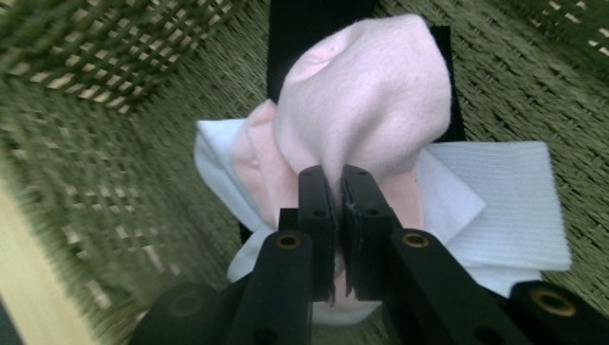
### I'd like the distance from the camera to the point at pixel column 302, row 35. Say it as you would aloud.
two hundred eleven millimetres

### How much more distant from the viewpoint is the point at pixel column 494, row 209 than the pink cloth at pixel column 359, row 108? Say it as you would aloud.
fifty-five millimetres

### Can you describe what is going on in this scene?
A black gripper is pinching a soft, pale pink fabric item inside a green woven basket. Beneath it are pale bluish-white fabric and something flat and black. A light-coloured surface shows past the basket's edge at the lower left.

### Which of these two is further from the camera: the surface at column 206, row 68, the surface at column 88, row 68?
the surface at column 206, row 68

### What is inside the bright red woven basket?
The woven basket is green, not red, and it holds pink and pale bluish-white fabric along with a flat black item.

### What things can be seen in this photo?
A black gripper, a pale pink fabric item, pale bluish-white fabric, a flat black item and a green woven basket.

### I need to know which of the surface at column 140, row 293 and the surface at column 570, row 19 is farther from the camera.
the surface at column 570, row 19

